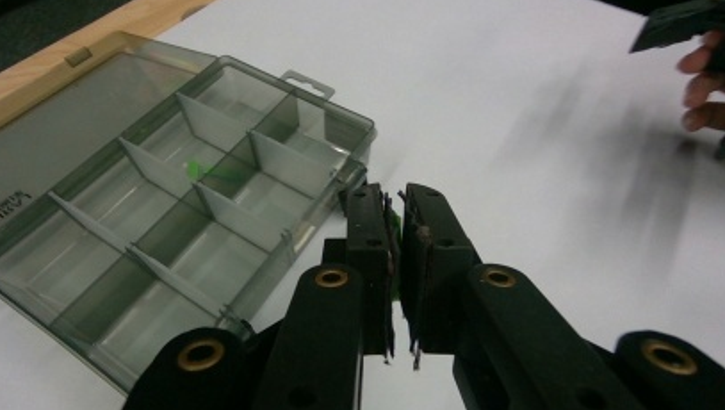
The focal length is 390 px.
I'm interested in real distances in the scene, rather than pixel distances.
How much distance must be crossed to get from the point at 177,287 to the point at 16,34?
1674 millimetres

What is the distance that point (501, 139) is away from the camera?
309 mm

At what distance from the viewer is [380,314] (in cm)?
8.3

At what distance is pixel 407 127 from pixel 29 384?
0.930 feet

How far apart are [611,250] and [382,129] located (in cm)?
18.3

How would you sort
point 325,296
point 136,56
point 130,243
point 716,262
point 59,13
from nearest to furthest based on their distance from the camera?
point 325,296, point 130,243, point 716,262, point 136,56, point 59,13

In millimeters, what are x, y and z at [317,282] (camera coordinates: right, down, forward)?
(-8, 14, 72)

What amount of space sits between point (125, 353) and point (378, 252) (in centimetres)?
19.5

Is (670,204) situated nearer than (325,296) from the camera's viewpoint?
No

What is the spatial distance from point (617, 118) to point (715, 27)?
0.101 meters

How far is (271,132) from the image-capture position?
0.267 m

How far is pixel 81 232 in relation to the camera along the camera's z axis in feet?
0.791

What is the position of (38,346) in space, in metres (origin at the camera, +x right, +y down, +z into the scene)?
(-0.177, 0.077, 0.206)

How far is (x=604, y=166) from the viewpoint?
11.85 inches

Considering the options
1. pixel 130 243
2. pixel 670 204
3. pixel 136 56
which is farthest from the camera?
pixel 136 56

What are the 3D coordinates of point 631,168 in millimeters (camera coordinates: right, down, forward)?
(209, -28, 302)

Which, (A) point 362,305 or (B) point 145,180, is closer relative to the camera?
(A) point 362,305

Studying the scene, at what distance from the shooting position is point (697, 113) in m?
0.292

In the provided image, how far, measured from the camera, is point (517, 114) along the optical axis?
1.067ft

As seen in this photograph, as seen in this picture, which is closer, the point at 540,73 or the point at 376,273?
the point at 376,273

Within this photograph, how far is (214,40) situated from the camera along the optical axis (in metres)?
0.354

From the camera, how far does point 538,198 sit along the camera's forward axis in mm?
280

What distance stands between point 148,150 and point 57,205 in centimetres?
7.0
